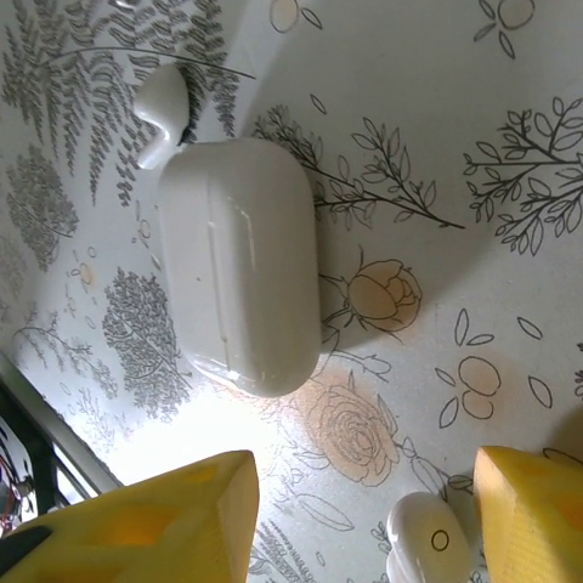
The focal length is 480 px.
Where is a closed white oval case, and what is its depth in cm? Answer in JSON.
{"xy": [242, 261], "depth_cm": 9.8}
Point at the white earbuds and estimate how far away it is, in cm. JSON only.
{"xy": [424, 541], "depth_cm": 9.6}
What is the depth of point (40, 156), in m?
0.20
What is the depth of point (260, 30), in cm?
10.8
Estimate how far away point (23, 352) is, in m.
0.27
